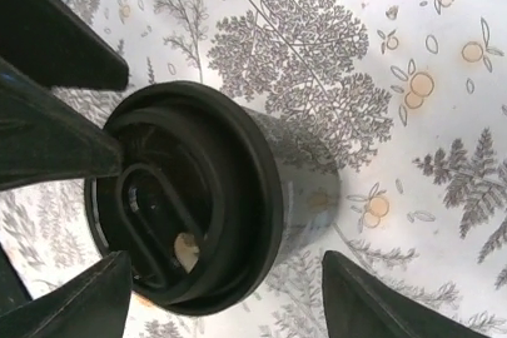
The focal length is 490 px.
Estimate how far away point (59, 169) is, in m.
0.17
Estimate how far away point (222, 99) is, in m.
0.17
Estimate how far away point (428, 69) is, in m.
0.22
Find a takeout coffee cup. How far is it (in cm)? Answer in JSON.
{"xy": [224, 188], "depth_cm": 15.9}
